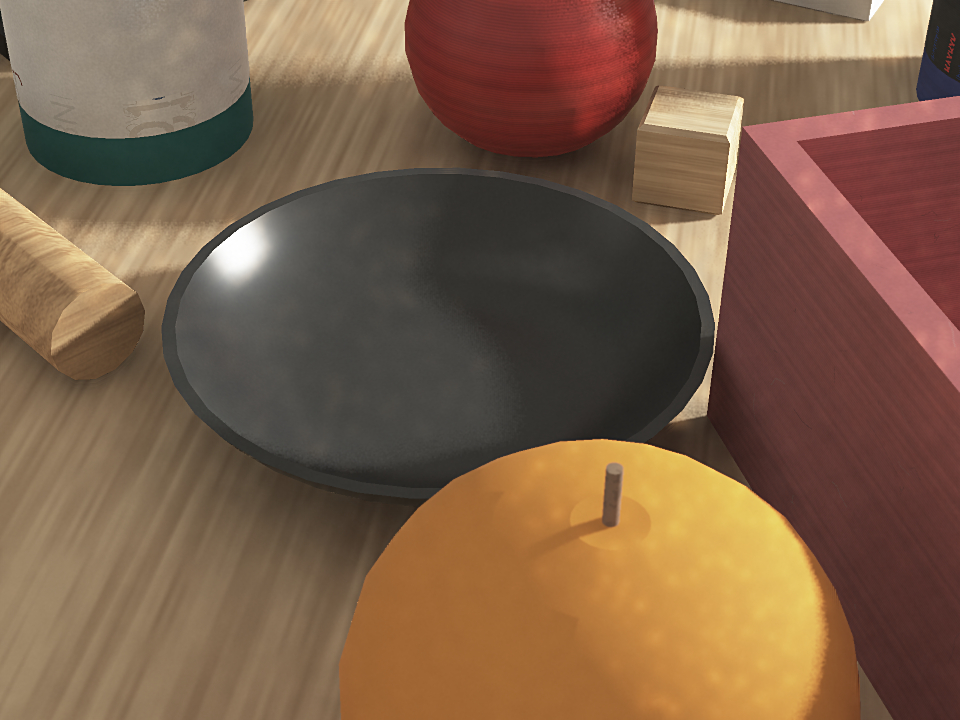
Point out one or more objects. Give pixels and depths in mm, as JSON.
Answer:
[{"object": "bowl", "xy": [433, 328], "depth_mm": 387}]

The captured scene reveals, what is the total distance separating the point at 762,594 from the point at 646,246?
0.546ft

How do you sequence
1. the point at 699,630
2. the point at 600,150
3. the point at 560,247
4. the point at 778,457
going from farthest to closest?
the point at 600,150, the point at 560,247, the point at 778,457, the point at 699,630

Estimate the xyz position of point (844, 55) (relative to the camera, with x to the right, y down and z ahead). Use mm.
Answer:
(114, -95, 507)

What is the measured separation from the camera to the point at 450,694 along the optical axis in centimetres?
22.3

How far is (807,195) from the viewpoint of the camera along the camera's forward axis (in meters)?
0.30

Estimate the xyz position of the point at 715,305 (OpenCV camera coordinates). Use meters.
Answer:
(0.058, -0.014, 0.402)

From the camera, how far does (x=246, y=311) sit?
379 mm

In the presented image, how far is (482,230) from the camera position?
1.328 ft

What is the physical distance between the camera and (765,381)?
1.090 ft

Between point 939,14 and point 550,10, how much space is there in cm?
12.5

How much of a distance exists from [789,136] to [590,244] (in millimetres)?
84

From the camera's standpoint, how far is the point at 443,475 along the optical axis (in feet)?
1.13

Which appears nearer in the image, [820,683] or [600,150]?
[820,683]

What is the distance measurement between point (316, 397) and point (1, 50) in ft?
0.66

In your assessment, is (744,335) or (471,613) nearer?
(471,613)

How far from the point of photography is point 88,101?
427 millimetres

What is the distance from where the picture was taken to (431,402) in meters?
0.36
